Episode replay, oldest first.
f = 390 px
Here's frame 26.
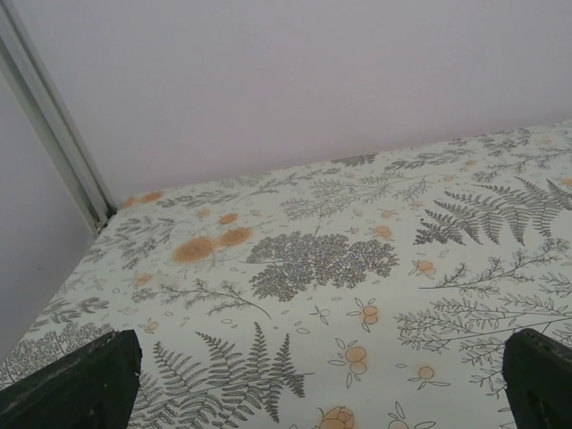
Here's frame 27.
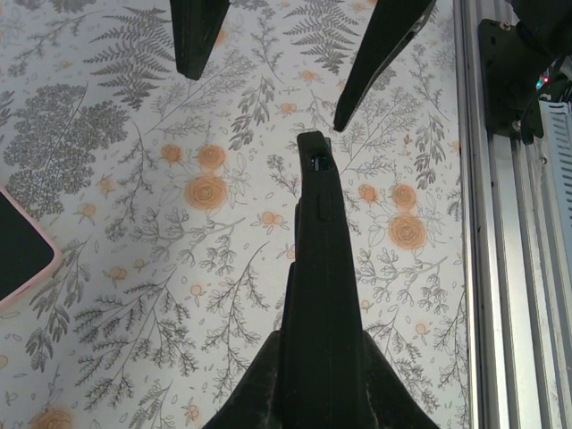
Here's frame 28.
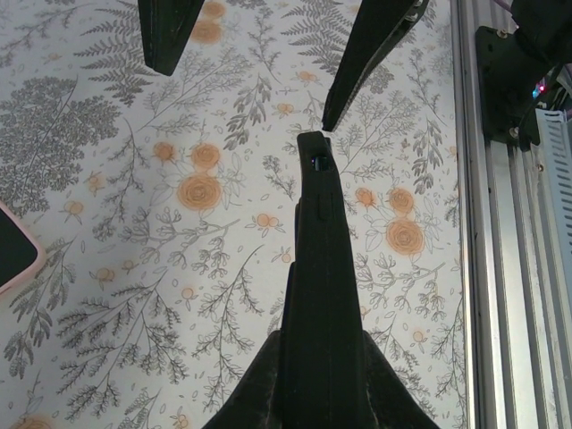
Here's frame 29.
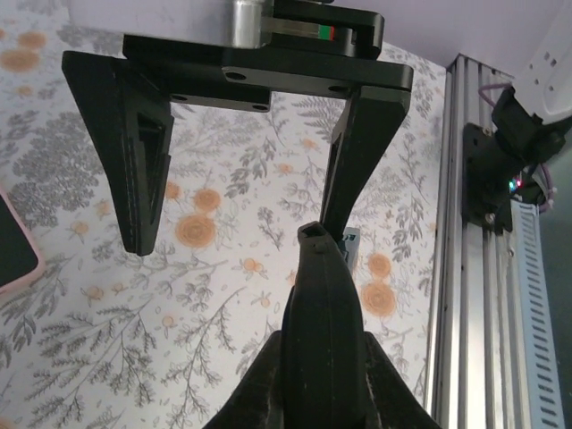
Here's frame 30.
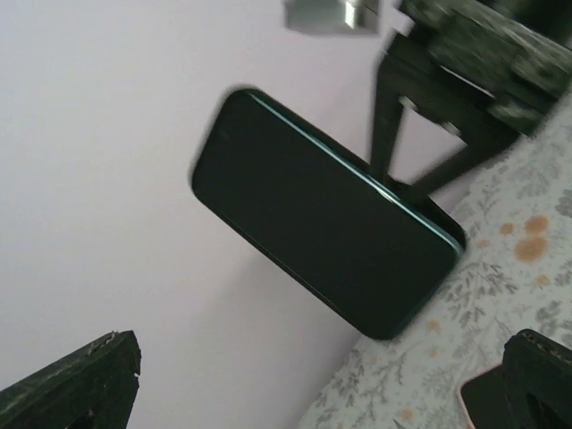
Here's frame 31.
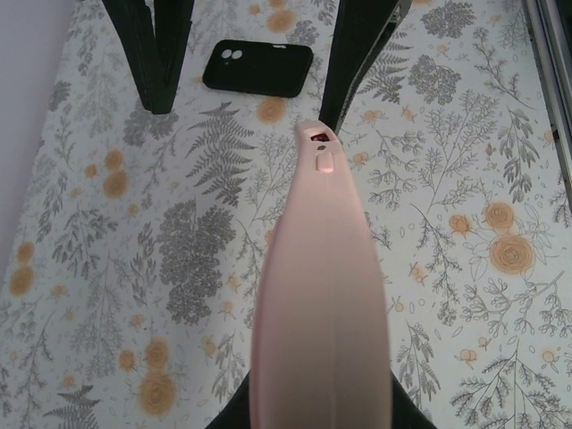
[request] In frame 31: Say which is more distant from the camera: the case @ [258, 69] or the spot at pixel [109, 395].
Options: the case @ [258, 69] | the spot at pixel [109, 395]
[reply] the case @ [258, 69]
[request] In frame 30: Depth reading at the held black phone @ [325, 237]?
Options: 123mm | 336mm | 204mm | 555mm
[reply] 204mm
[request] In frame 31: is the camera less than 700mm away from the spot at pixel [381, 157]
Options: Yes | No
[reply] Yes
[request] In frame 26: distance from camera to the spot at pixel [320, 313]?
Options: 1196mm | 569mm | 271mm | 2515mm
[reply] 271mm
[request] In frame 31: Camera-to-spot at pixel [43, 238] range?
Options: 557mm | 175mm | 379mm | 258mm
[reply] 557mm
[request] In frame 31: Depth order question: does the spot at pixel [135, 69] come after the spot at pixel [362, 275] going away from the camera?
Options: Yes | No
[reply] Yes
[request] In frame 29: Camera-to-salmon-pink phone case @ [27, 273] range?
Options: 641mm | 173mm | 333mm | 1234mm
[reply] 333mm
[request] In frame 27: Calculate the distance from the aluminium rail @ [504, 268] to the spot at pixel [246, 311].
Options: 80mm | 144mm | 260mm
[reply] 260mm
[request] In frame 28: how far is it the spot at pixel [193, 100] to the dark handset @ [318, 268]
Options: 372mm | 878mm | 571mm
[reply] 372mm
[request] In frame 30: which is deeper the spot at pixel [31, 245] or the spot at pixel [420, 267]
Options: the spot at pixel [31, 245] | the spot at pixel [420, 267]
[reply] the spot at pixel [31, 245]
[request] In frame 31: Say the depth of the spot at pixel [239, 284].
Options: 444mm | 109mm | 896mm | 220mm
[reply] 444mm
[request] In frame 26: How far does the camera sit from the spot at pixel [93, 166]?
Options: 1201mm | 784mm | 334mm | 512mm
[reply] 512mm
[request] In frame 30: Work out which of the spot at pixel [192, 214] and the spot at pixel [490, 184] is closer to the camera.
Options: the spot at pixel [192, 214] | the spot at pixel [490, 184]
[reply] the spot at pixel [192, 214]
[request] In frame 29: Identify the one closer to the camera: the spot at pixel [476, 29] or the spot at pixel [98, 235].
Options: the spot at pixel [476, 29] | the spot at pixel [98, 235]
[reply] the spot at pixel [98, 235]
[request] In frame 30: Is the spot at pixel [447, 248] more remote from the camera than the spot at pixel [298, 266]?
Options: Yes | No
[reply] No
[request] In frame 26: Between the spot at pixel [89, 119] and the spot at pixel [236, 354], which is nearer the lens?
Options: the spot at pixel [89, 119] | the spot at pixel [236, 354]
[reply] the spot at pixel [236, 354]
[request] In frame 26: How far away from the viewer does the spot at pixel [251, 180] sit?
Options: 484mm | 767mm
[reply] 484mm
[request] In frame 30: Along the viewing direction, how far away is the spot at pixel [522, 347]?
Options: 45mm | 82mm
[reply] 82mm
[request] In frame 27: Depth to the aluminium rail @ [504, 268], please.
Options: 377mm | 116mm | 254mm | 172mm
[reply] 377mm
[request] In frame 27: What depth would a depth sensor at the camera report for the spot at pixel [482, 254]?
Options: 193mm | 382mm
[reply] 382mm
